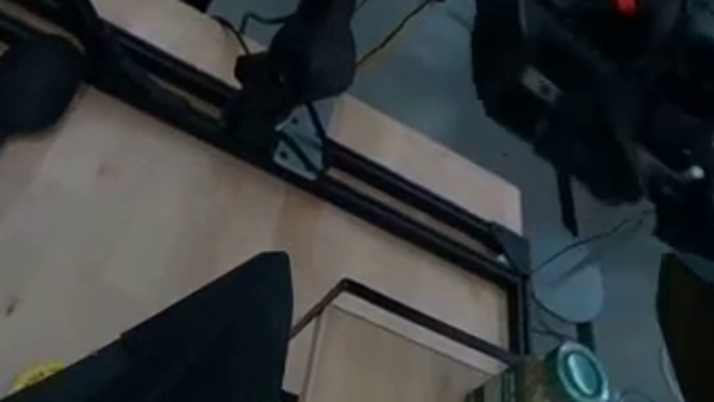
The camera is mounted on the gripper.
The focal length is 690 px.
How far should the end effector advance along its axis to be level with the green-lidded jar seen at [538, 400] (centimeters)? 25.9
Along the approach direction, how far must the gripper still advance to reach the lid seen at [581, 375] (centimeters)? 26.3
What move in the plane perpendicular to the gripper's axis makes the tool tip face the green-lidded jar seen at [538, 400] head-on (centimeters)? right: 6.9 / down: 23.7
